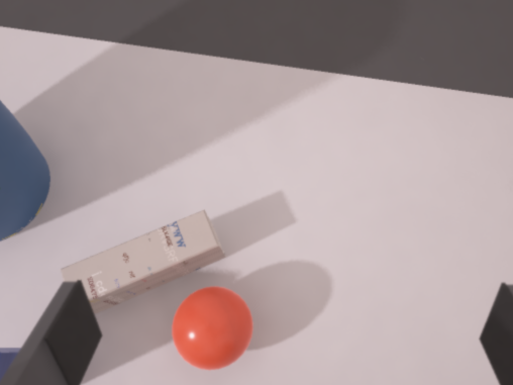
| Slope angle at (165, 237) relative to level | 0 deg |
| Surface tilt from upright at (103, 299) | 2 deg |
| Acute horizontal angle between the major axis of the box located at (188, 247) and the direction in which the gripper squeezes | 25 deg |
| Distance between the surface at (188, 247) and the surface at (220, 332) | 47 millimetres |
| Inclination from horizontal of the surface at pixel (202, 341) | 22 deg |
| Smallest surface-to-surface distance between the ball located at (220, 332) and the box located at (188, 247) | 15 millimetres |
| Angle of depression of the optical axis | 69 deg |
